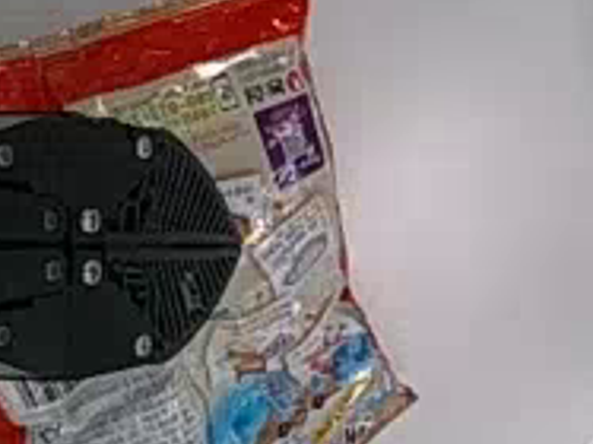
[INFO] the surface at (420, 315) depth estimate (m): 0.391
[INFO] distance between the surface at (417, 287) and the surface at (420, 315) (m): 0.018
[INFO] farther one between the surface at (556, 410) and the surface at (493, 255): surface at (556, 410)
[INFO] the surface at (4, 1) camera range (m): 0.255
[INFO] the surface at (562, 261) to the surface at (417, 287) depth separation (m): 0.083
